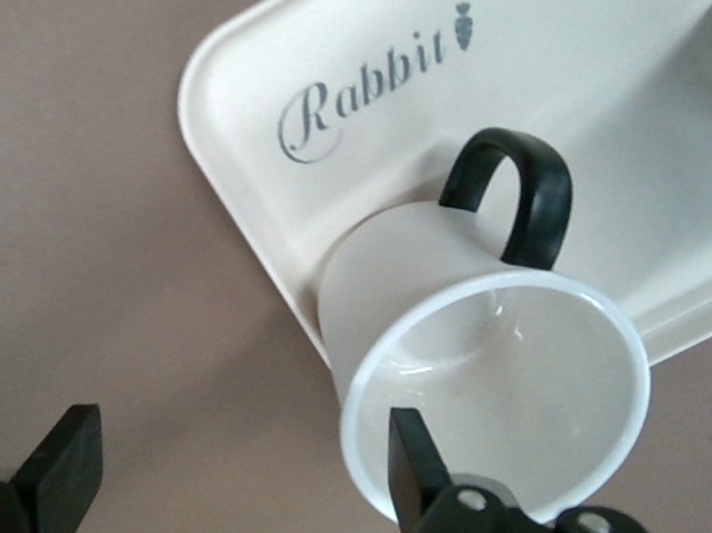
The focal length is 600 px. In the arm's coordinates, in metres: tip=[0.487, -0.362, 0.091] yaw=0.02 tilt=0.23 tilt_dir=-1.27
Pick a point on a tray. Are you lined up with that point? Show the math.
Tray: pixel (540, 2)
Going straight down, the gripper lands at: (241, 295)
Offset right in the picture ≈ 0.116 m
Offset up in the picture ≈ 0.118 m
Picture right, in the arm's axes = (cos(yaw), sin(yaw)) = (cos(0.02), sin(0.02)) = (1.000, 0.020)
Picture up, in the arm's axes = (-sin(yaw), cos(yaw)) = (-0.020, 1.000)
Move = offset right · picture right + offset up · picture up = 0.116 · (1.000, 0.020) + 0.118 · (-0.020, 1.000) = (0.114, 0.120) m
Target = tip + move = (0.487, -0.362) + (0.114, 0.120) = (0.601, -0.242) m
Length of the move = √(0.114² + 0.120²) = 0.166 m
Lined up (within 0.02 m)? 0.166 ≥ 0.02, so no
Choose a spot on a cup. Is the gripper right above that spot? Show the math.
Cup: pixel (521, 366)
Going straight down, the gripper lands at: (241, 295)
Offset right in the picture ≈ 0.116 m
Offset up in the picture ≈ -0.025 m
Picture right, in the arm's axes = (cos(yaw), sin(yaw)) = (cos(0.02), sin(0.02)) = (1.000, 0.020)
Picture up, in the arm's axes = (-sin(yaw), cos(yaw)) = (-0.020, 1.000)
Move = offset right · picture right + offset up · picture up = 0.116 · (1.000, 0.020) + (-0.025) · (-0.020, 1.000) = (0.117, -0.023) m
Target = tip + move = (0.487, -0.362) + (0.117, -0.023) = (0.604, -0.385) m
Length of the move = √(0.117² + (-0.023)²) = 0.119 m
Lined up (within 0.02 m)? 0.119 ≥ 0.02, so no
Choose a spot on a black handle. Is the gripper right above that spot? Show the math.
Black handle: pixel (543, 206)
Going straight down, the gripper lands at: (241, 295)
Offset right in the picture ≈ 0.089 m
Offset up in the picture ≈ 0.059 m
Picture right, in the arm's axes = (cos(yaw), sin(yaw)) = (cos(0.02), sin(0.02)) = (1.000, 0.020)
Picture up, in the arm's axes = (-sin(yaw), cos(yaw)) = (-0.020, 1.000)
Move = offset right · picture right + offset up · picture up = 0.089 · (1.000, 0.020) + 0.059 · (-0.020, 1.000) = (0.088, 0.061) m
Target = tip + move = (0.487, -0.362) + (0.088, 0.061) = (0.575, -0.301) m
Length of the move = √(0.088² + 0.061²) = 0.107 m
Lined up (within 0.02 m)? 0.107 ≥ 0.02, so no
